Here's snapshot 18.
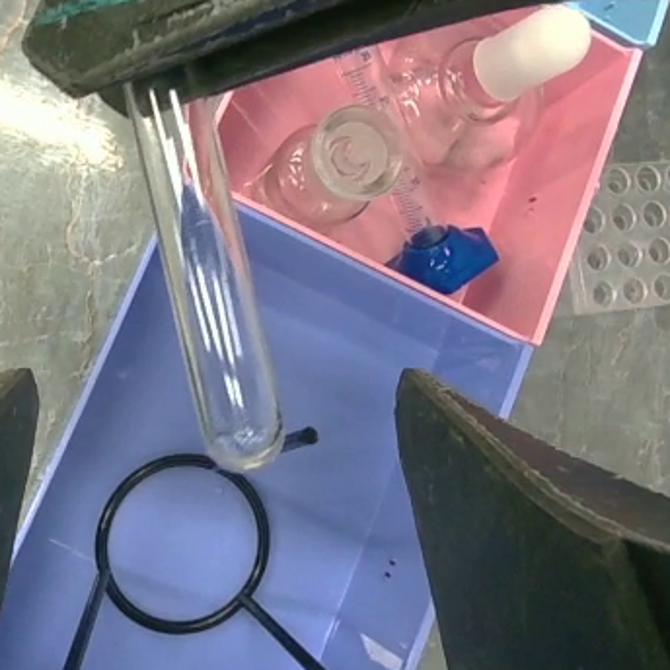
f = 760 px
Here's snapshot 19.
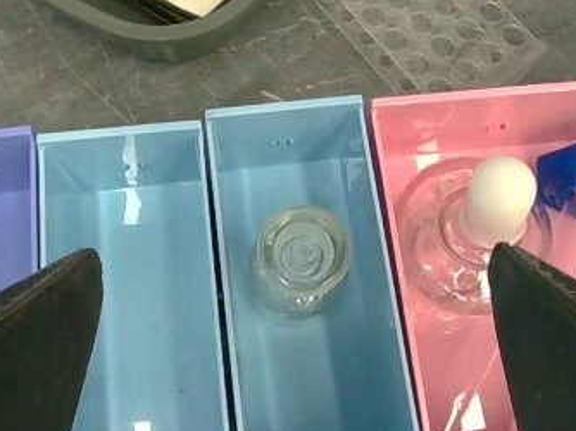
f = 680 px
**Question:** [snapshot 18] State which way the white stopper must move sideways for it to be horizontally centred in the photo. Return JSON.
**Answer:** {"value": "left"}

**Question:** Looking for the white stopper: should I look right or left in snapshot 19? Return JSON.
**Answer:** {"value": "right"}

